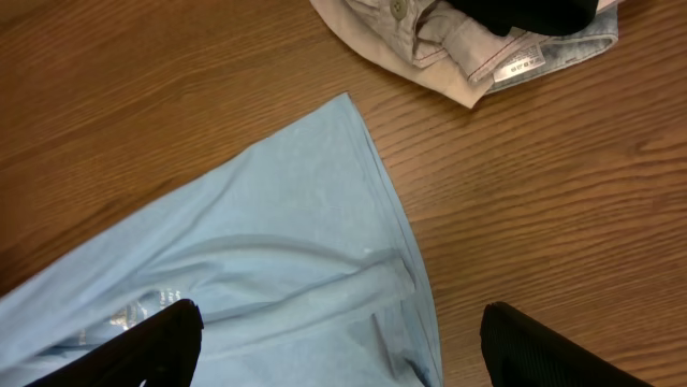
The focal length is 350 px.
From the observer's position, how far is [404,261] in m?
0.331

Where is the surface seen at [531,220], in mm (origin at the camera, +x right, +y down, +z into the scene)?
(175, 26, 316)

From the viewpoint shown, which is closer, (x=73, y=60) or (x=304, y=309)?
(x=304, y=309)

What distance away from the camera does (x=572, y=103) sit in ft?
1.036

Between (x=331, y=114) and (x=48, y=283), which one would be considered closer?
(x=331, y=114)

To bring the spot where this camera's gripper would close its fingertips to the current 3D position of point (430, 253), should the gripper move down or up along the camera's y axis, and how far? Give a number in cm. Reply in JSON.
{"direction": "down", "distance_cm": 2.3}

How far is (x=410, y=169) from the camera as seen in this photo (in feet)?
1.099

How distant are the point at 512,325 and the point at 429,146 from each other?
0.269 m

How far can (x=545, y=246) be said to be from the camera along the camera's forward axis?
0.313m

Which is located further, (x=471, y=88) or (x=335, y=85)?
(x=335, y=85)

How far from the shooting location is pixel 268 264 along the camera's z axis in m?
0.351

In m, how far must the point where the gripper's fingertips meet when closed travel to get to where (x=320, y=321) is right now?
0.263

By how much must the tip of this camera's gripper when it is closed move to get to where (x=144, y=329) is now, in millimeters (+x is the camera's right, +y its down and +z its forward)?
(-41, -6, -23)

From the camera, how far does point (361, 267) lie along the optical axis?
33.7 cm

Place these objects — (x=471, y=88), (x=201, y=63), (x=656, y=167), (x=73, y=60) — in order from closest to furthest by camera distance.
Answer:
(x=471, y=88) → (x=656, y=167) → (x=201, y=63) → (x=73, y=60)

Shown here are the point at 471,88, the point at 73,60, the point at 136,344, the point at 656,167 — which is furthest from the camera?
the point at 73,60

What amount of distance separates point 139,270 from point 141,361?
1.173ft

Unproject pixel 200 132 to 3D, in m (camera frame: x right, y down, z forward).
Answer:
(-0.150, -0.063, 0.371)

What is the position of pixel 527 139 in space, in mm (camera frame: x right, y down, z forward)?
(173, -49, 320)

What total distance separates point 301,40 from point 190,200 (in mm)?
204

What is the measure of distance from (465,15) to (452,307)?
0.245 metres

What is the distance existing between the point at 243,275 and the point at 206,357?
9.3 centimetres

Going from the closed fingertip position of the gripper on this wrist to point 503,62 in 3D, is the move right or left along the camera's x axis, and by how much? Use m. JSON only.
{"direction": "right", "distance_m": 0.120}

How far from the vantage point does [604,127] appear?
31.1 centimetres

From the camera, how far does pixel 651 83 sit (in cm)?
30.7

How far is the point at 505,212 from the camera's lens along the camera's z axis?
1.050 ft

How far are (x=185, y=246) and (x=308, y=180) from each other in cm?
15.0
